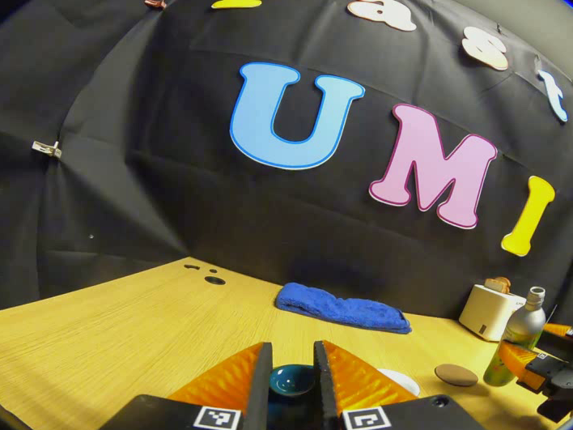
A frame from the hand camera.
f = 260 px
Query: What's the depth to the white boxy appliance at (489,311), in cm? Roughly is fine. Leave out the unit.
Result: 57
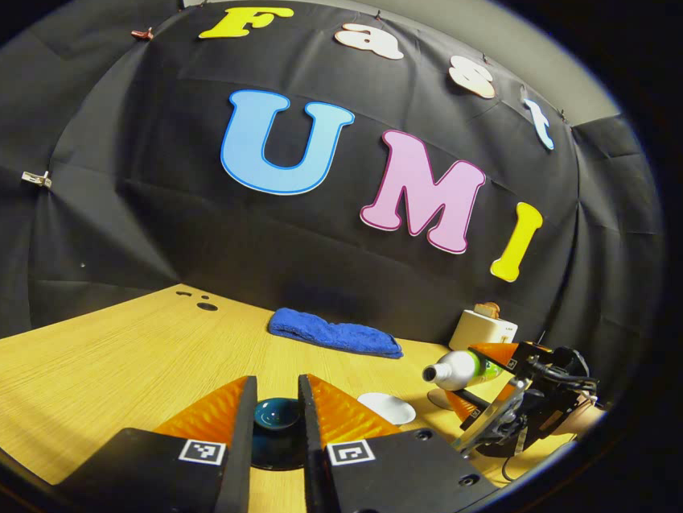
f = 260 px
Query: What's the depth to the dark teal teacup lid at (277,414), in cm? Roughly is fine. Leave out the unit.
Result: 10
